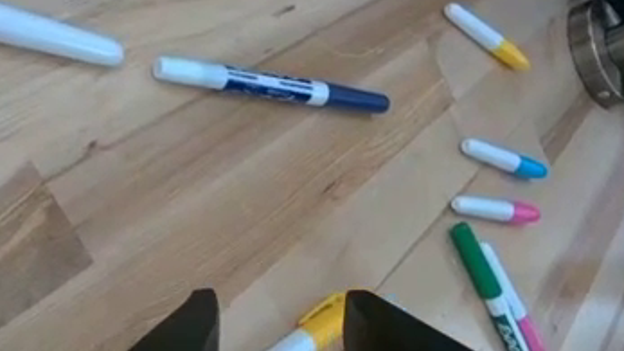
[request] dist the surface at <614, 81> to the surface at <241, 296>? Reply in plain English.
[reply] It's about 0.442 metres.
[request] Quick check: how far is the surface at <392, 184> from the surface at <346, 247>? Reply in plain English.
[reply] About 0.054 metres apart.
[request] How far is the surface at <160, 40> from the surface at <123, 175>? Reply in plain English.
[reply] It comes to 0.062 metres.
[request] What distance separates the surface at <160, 40> from the camera? Reply in plain English.
[reply] 0.239 metres, roughly.
[request] what depth is the surface at <241, 296> at
Reply in plain English.
[reply] Close to 0.234 metres.
[request] Is it the case that the surface at <123, 175> lies farther from the camera than the surface at <346, 247>?
[reply] No.
[request] I want to know how far the surface at <614, 81> is from the camera. Reply in plain English.
[reply] Its depth is about 0.545 metres.
